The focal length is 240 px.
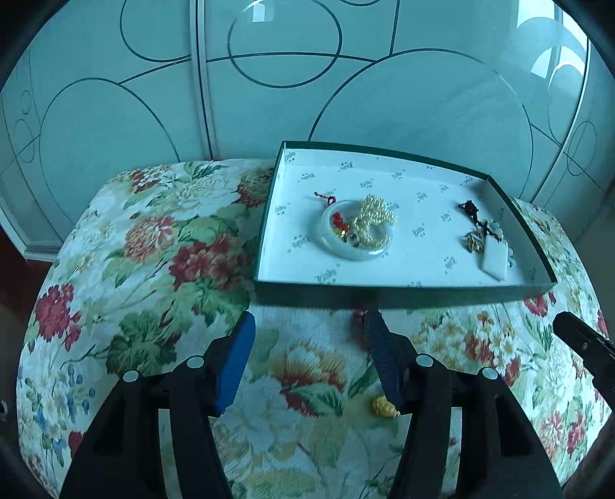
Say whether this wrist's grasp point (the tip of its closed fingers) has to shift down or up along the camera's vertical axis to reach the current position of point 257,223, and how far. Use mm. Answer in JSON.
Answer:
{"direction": "up", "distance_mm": 67}

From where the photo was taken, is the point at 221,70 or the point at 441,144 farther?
the point at 441,144

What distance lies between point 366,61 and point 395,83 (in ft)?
0.175

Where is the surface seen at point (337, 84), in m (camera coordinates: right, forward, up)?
(0.037, 0.260, 0.238)

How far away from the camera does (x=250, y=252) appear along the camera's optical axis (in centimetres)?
20.4

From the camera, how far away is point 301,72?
24.6 cm

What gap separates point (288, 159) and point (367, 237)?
15.9 centimetres

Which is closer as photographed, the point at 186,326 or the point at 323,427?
the point at 323,427

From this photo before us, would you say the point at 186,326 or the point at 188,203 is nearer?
the point at 186,326

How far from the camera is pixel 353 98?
0.275 m

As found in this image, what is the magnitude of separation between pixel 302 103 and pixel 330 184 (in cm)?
13.6

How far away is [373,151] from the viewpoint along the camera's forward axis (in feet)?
0.926

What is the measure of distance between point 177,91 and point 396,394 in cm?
41.7

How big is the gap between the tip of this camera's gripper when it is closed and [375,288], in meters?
0.048

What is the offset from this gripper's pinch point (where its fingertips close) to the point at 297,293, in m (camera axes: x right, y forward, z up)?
(-0.008, 0.024, 0.010)

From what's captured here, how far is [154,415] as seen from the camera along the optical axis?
0.181 feet

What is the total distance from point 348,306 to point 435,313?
7.9 cm

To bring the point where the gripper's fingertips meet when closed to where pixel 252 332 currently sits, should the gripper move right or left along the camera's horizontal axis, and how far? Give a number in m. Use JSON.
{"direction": "left", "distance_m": 0.029}

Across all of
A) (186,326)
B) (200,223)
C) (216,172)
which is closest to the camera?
(186,326)

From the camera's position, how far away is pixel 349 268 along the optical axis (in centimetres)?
19.9

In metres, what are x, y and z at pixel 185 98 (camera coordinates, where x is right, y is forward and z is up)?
(-0.188, 0.259, 0.240)

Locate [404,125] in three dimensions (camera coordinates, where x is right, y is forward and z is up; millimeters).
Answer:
(145, 301, 203)

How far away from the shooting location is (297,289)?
0.493 feet

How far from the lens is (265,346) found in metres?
0.154

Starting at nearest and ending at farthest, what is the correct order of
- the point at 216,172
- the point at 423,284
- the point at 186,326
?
the point at 186,326
the point at 423,284
the point at 216,172

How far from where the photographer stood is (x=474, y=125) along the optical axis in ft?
0.916

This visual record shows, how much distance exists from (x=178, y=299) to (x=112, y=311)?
0.246 feet
